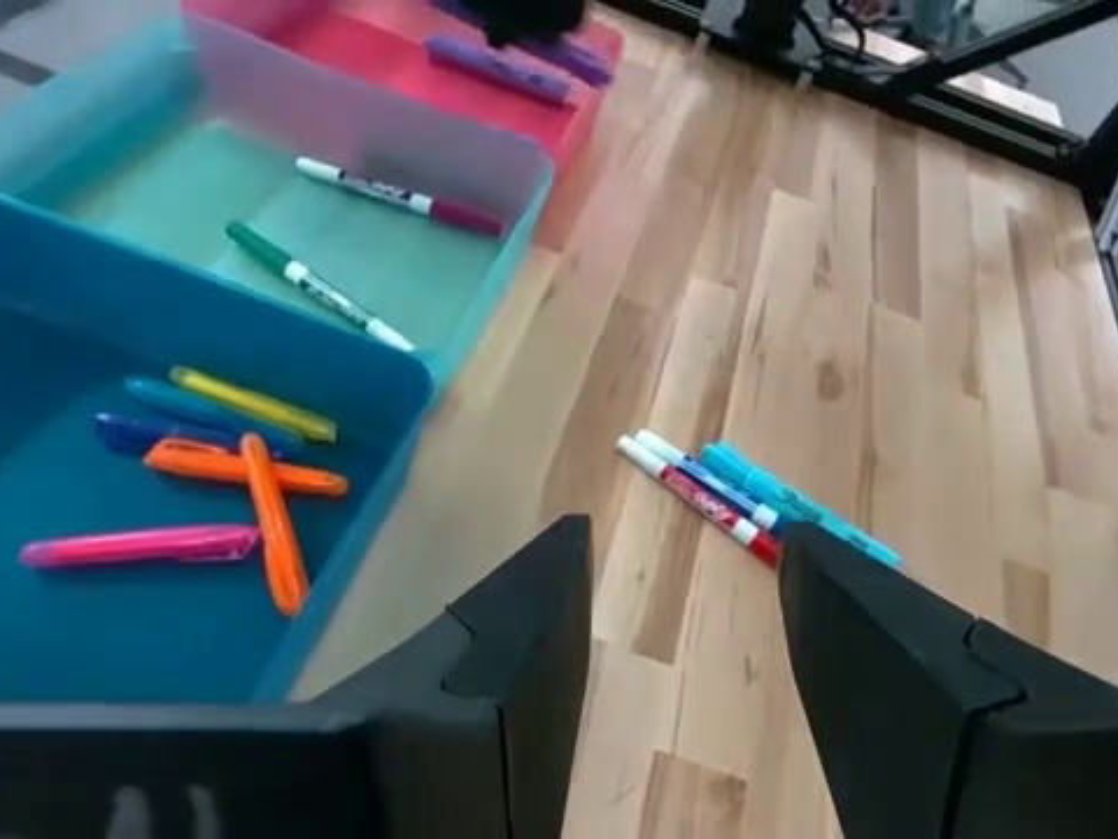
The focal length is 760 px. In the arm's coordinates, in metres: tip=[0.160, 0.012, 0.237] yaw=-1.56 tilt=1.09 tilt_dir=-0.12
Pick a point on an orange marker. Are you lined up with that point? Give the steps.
Orange marker: pixel (282, 548)
Where the gripper would land, going straight down: below the picture
Offset right in the picture ≈ -0.115 m
Offset up in the picture ≈ 0.120 m
Picture right, in the arm's axes = (cos(yaw), sin(yaw)) = (cos(-1.56), sin(-1.56)) = (0.011, -1.000)
Picture up, in the arm's axes = (-sin(yaw), cos(yaw)) = (1.000, 0.011)
Move = offset right * picture right + offset up * picture up = -0.115 * (0.011, -1.000) + 0.120 * (1.000, 0.011) = (0.119, 0.116) m
Target = tip + move = (0.160, 0.012) + (0.119, 0.116) = (0.279, 0.128) m
Distance to move = sqrt(0.119^2 + 0.116^2) = 0.166 m
Lined up (within 0.02 m)? 0.166 >= 0.02, so no
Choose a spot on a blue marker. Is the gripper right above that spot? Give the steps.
Blue marker: pixel (723, 457)
Where the gripper would land, going straight down: below the picture
Offset right in the picture ≈ 0.094 m
Offset up in the picture ≈ 0.207 m
Picture right, in the arm's axes = (cos(yaw), sin(yaw)) = (cos(-1.56), sin(-1.56)) = (0.011, -1.000)
Picture up, in the arm's axes = (-sin(yaw), cos(yaw)) = (1.000, 0.011)
Move = offset right * picture right + offset up * picture up = 0.094 * (0.011, -1.000) + 0.207 * (1.000, 0.011) = (0.208, -0.092) m
Target = tip + move = (0.160, 0.012) + (0.208, -0.092) = (0.368, -0.080) m
Distance to move = sqrt(0.208^2 + (-0.092)^2) = 0.227 m
Lined up (within 0.02 m)? 0.227 >= 0.02, so no
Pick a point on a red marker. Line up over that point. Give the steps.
Red marker: pixel (706, 502)
Where the gripper would land, going straight down: below the picture
Offset right in the picture ≈ 0.086 m
Offset up in the picture ≈ 0.182 m
Picture right, in the arm's axes = (cos(yaw), sin(yaw)) = (cos(-1.56), sin(-1.56)) = (0.011, -1.000)
Picture up, in the arm's axes = (-sin(yaw), cos(yaw)) = (1.000, 0.011)
Move = offset right * picture right + offset up * picture up = 0.086 * (0.011, -1.000) + 0.182 * (1.000, 0.011) = (0.183, -0.084) m
Target = tip + move = (0.160, 0.012) + (0.183, -0.084) = (0.343, -0.072) m
Distance to move = sqrt(0.183^2 + (-0.084)^2) = 0.201 m
Lined up to begin with (within 0.02 m)? 0.201 >= 0.02, so no
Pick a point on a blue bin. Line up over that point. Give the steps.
Blue bin: pixel (33, 313)
Where the gripper would land, going straight down: below the picture
Offset right in the picture ≈ -0.267 m
Offset up in the picture ≈ 0.233 m
Picture right, in the arm's axes = (cos(yaw), sin(yaw)) = (cos(-1.56), sin(-1.56)) = (0.011, -1.000)
Picture up, in the arm's axes = (-sin(yaw), cos(yaw)) = (1.000, 0.011)
Move = offset right * picture right + offset up * picture up = -0.267 * (0.011, -1.000) + 0.233 * (1.000, 0.011) = (0.230, 0.270) m
Target = tip + move = (0.160, 0.012) + (0.230, 0.270) = (0.390, 0.282) m
Distance to move = sqrt(0.230^2 + 0.270^2) = 0.355 m
Lined up to begin with (within 0.02 m)? 0.355 >= 0.02, so no
